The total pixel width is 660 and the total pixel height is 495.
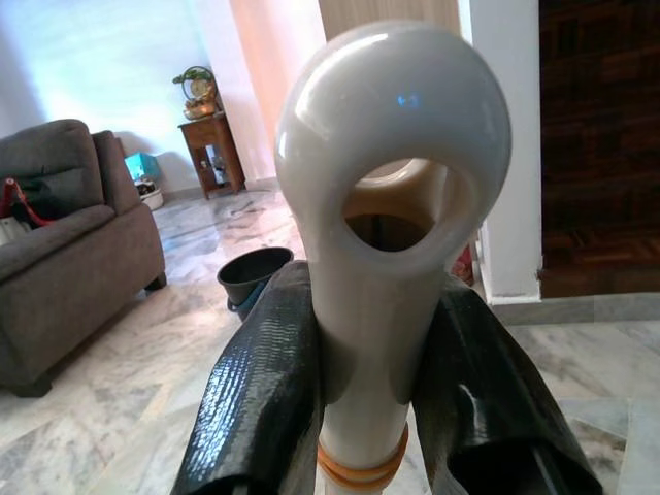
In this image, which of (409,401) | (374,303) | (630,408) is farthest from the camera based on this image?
(630,408)

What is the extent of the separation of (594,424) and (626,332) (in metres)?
0.333

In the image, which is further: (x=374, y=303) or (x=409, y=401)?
(x=409, y=401)

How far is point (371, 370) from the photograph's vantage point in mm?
72

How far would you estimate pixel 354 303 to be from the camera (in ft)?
0.205

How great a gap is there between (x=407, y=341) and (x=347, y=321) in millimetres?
11

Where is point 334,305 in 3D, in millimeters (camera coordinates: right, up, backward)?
(0, -10, -65)

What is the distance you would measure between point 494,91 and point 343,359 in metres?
0.058

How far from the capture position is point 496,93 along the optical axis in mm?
81

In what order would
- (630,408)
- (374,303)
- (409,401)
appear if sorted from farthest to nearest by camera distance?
(630,408) → (409,401) → (374,303)

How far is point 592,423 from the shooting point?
923 mm

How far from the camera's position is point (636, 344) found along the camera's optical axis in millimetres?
1075

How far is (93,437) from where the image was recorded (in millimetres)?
1259

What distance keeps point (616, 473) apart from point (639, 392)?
0.216m

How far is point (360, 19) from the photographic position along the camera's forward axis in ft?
4.456

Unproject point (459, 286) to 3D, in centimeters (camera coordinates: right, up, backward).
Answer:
(2.6, -0.9, -8.4)

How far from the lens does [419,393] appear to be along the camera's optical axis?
0.259 ft

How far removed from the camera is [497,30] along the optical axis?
92.7cm

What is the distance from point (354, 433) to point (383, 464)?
2.0cm

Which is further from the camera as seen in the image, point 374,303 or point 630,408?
point 630,408

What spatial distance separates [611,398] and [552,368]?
14.0cm

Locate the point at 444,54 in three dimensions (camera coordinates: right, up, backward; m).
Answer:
(0.020, 0.034, -0.075)
